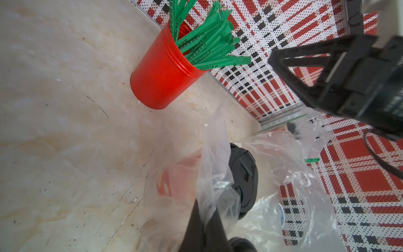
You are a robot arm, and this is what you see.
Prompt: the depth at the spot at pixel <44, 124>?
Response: I'd say 19.8 cm.

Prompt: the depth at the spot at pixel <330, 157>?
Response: I'd say 60.8 cm.

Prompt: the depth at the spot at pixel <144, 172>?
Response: I'd say 27.2 cm.

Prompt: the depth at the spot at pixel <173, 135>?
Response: I'd say 35.0 cm.

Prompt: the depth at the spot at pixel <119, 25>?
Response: I'd say 34.8 cm.

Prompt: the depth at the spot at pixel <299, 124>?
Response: I'd say 55.8 cm.

